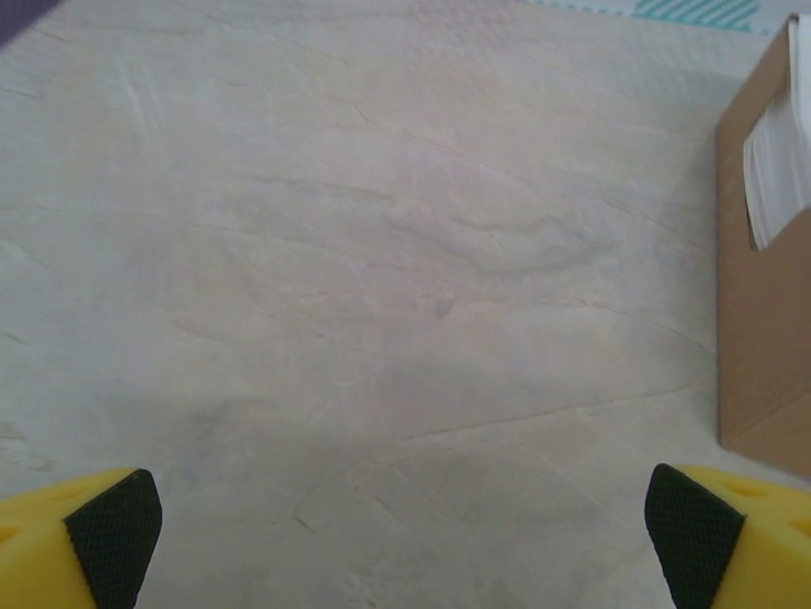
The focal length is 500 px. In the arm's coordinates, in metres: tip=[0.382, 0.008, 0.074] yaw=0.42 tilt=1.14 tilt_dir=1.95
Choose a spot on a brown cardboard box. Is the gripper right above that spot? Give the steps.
Brown cardboard box: at (764, 286)
Where the gripper would land: (383, 560)
Gap right in the image ≈ 0.125 m
Gap up in the image ≈ 0.078 m
Image right, in the arm's axes = (cos(yaw), sin(yaw)) = (cos(0.42), sin(0.42)) = (0.913, 0.408)
Image up, in the arm's axes = (-sin(yaw), cos(yaw)) = (-0.408, 0.913)
Move = gap right × image right + gap up × image up = 0.125 × (0.913, 0.408) + 0.078 × (-0.408, 0.913) = (0.082, 0.122) m
Goal = tip + move = (0.382, 0.008) + (0.082, 0.122) = (0.464, 0.130) m
Length of the move = √(0.082² + 0.122²) = 0.147 m
Lined up (within 0.02 m)? 0.147 ≥ 0.02, so no
